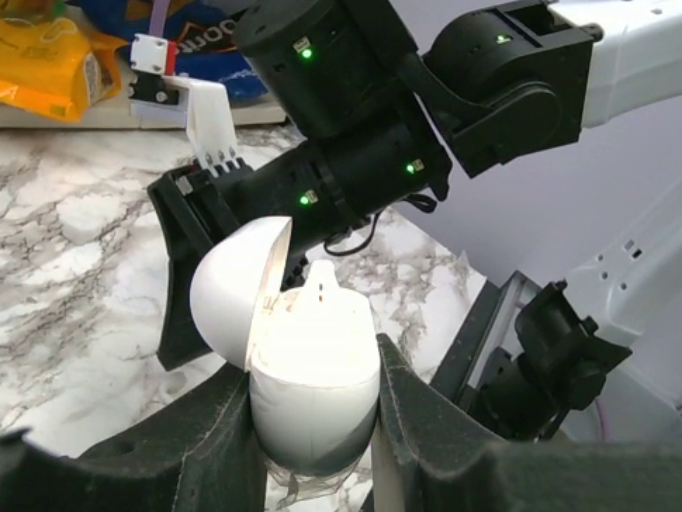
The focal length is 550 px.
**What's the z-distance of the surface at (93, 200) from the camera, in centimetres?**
~50.1 centimetres

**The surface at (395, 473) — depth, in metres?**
~0.074 metres

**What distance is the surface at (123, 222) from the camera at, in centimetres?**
~49.7 centimetres

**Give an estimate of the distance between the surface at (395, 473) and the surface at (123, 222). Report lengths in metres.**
~0.473 metres

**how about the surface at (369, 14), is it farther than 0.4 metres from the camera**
nope

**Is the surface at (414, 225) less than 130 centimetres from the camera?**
yep

